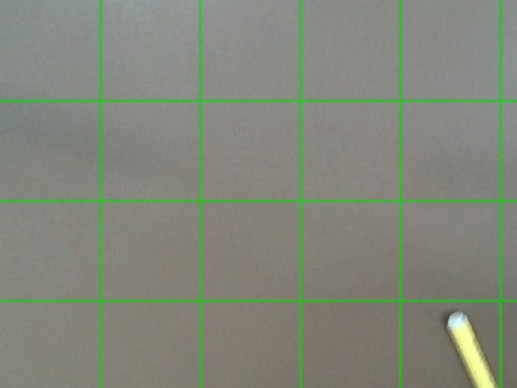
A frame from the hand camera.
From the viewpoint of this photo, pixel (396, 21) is 16.7 inches away.
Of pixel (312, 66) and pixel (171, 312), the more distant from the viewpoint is pixel (171, 312).
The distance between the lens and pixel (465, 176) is 17.4 inches.
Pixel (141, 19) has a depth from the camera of 18.0 inches.
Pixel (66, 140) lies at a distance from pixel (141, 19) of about 4.7 inches.
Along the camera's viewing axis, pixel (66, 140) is 19.4 inches out.
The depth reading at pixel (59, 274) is 20.8 inches.
